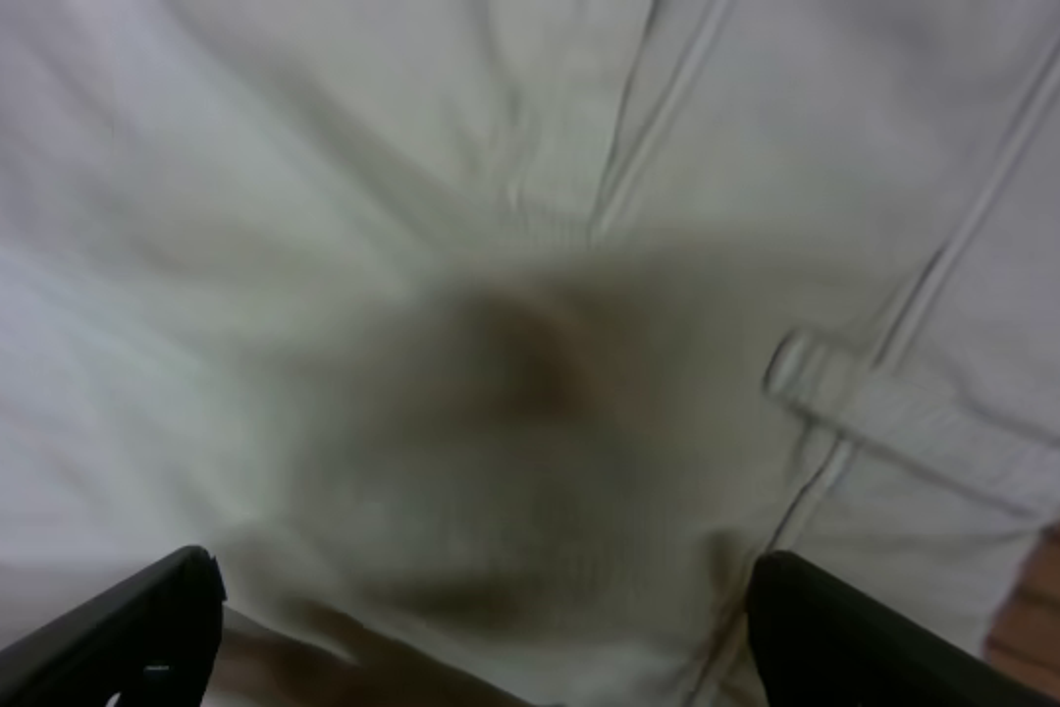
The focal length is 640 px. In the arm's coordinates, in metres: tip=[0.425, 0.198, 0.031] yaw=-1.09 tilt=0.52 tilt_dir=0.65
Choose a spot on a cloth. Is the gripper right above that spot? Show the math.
Cloth: pixel (177, 177)
Where the gripper would land: (501, 530)
Offset right in the picture ≈ -0.078 m
Offset up in the picture ≈ 0.079 m
Picture right, in the arm's axes = (cos(yaw), sin(yaw)) = (cos(-1.09), sin(-1.09)) = (0.462, -0.887)
Picture up, in the arm's axes = (-sin(yaw), cos(yaw)) = (0.887, 0.462)
Move = offset right × picture right + offset up × picture up = -0.078 × (0.462, -0.887) + 0.079 × (0.887, 0.462) = (0.034, 0.106) m
New position = tip + move = (0.425, 0.198) + (0.034, 0.106) = (0.459, 0.304) m
Length of the move = √(0.034² + 0.106²) = 0.111 m
Lined up (within 0.02 m)? 0.111 ≥ 0.02, so no
